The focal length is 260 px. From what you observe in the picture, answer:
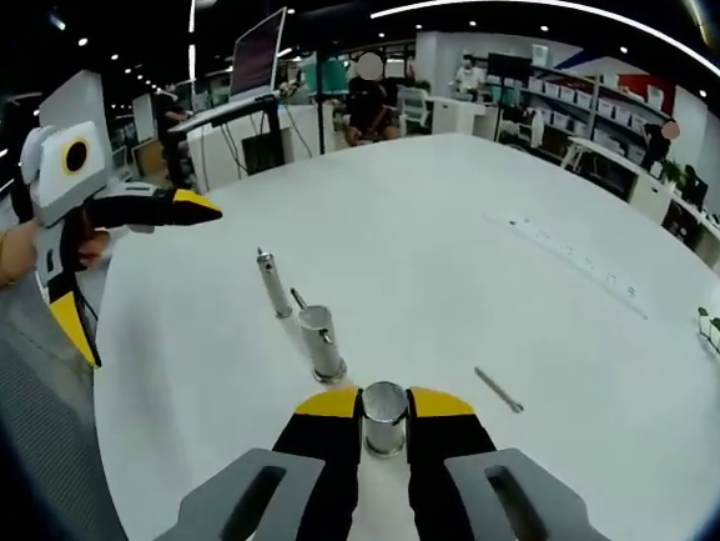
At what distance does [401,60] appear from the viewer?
4.332m

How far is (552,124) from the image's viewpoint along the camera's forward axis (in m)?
3.295

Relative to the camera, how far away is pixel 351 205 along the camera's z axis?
39.2cm

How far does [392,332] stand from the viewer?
215mm

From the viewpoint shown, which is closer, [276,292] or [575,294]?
[276,292]

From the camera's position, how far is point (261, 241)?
328mm

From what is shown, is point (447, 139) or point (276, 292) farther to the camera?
point (447, 139)

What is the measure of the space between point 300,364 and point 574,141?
121.26 inches

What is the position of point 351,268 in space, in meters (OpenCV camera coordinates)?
(-0.009, -0.003, 0.281)

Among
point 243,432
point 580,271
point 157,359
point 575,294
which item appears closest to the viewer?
point 243,432

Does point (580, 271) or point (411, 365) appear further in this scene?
point (580, 271)

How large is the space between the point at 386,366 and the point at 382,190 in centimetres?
32.2

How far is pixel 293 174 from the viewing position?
20.44 inches

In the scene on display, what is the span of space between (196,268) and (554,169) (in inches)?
37.49

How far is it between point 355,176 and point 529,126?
4.321 m

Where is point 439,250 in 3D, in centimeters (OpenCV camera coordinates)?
(9.4, -2.4, 30.1)

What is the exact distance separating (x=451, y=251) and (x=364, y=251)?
101mm

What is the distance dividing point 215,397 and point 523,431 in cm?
23.2

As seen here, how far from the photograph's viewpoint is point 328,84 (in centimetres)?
147.8

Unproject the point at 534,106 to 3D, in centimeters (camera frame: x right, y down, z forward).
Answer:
(321.8, -307.7, 341.6)

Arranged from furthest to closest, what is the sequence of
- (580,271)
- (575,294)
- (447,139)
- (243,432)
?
(447,139)
(580,271)
(575,294)
(243,432)

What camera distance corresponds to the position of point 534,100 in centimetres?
335.0

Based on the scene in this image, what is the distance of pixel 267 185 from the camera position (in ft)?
1.571
